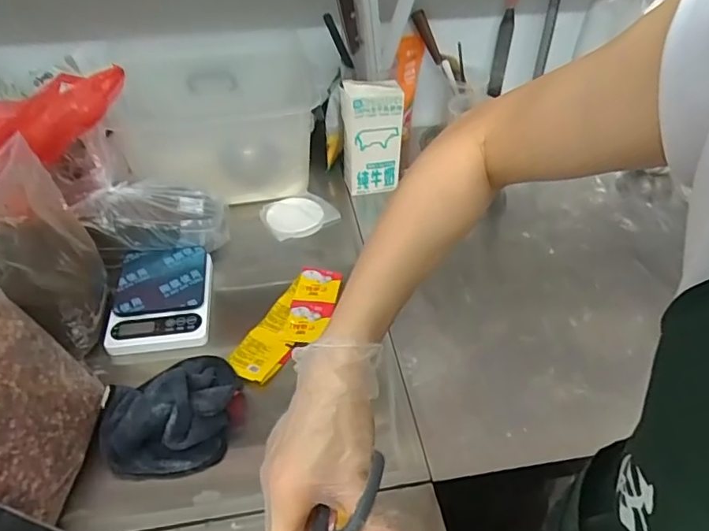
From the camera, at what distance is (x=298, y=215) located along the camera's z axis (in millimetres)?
927

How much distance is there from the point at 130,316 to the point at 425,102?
0.737 m

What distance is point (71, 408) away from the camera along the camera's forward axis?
572 mm

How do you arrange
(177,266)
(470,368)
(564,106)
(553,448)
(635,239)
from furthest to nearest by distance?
1. (635,239)
2. (177,266)
3. (470,368)
4. (553,448)
5. (564,106)

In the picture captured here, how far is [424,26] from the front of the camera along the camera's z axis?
3.336 ft

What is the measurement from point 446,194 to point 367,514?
0.721ft

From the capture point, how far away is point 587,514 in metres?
0.411

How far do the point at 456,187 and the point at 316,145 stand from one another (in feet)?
2.386

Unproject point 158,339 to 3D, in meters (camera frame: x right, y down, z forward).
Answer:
(-0.265, 0.101, 0.718)

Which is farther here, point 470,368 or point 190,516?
point 470,368

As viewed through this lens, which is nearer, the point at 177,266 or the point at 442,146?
the point at 442,146

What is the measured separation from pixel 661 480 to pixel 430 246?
0.645 ft

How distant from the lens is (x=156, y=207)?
0.812 meters

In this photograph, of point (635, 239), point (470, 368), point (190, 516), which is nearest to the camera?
point (190, 516)

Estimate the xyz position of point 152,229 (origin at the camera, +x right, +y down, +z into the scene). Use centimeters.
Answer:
(-30.0, -5.4, 78.7)

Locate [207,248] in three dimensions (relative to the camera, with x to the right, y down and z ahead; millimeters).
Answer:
(-235, -27, 842)

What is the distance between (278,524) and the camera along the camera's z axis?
31.8 cm

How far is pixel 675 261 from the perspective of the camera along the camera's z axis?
2.807ft

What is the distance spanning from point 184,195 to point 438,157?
56.6cm

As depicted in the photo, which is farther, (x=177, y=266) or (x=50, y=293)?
(x=177, y=266)

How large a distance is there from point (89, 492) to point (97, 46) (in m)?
0.758

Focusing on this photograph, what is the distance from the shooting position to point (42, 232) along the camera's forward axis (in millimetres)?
627

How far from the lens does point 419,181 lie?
1.276 feet
